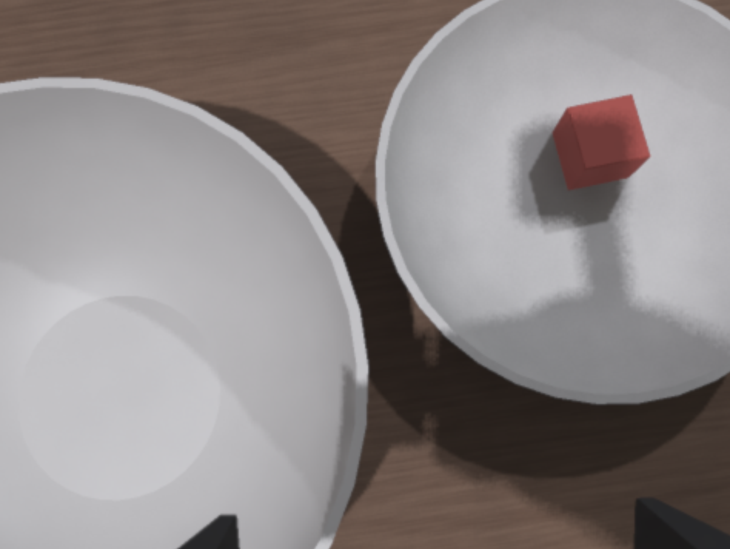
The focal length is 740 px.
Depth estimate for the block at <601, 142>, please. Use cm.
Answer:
Roughly 25.2 cm.
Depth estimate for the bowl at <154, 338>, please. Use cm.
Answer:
Roughly 26.5 cm.
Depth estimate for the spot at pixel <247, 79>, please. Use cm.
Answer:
Roughly 28.8 cm.
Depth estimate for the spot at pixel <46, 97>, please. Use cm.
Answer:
Roughly 21.9 cm.
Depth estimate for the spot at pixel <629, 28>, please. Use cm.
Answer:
Roughly 26.8 cm.
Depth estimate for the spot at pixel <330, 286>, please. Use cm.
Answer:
Roughly 21.8 cm.
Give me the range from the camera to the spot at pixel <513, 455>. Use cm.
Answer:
I'd say 25.9 cm.
